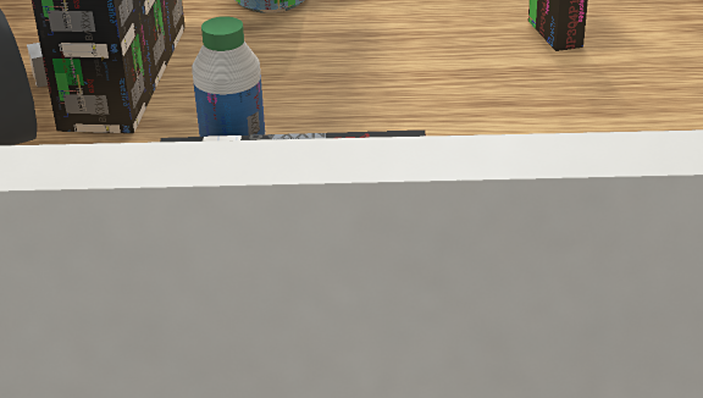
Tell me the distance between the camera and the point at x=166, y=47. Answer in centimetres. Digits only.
99.3
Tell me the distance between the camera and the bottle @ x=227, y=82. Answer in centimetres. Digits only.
82.0
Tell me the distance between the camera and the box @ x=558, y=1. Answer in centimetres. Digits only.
97.7
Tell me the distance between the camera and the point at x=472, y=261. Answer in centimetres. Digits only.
28.1
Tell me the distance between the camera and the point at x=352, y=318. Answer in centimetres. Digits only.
29.1
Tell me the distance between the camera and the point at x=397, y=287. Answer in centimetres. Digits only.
28.5
